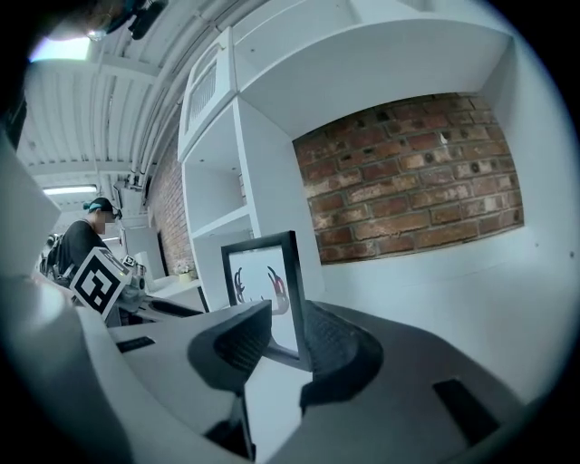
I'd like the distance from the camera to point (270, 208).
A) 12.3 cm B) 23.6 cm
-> B)
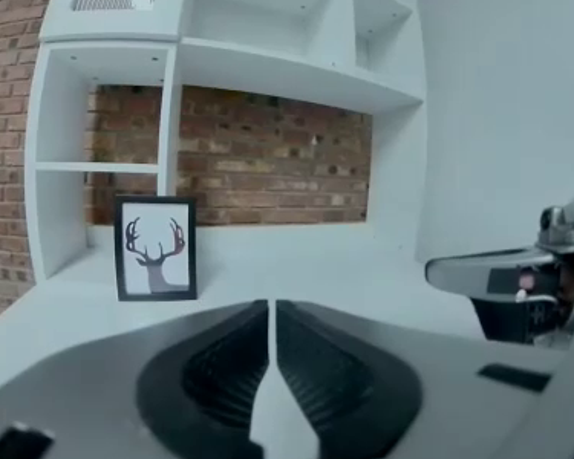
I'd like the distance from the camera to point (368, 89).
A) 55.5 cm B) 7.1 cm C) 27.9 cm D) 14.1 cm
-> A)
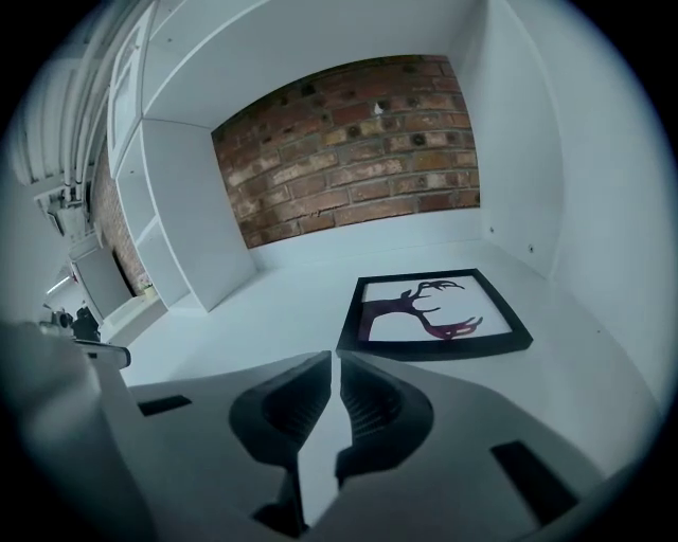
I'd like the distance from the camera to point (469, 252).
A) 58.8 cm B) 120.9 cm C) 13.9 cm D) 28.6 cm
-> D)
